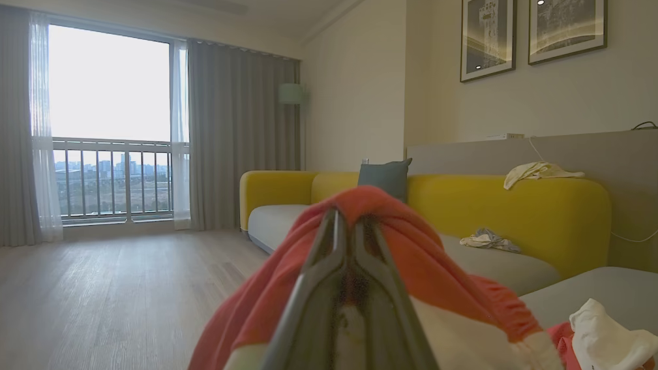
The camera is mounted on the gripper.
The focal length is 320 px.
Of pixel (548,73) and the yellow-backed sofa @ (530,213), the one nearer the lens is the yellow-backed sofa @ (530,213).
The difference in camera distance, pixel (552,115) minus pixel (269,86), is -2.01 m.
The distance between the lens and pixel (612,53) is 1.43 m.
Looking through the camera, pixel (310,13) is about 3.19 m away.
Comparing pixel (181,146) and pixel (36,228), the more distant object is pixel (181,146).
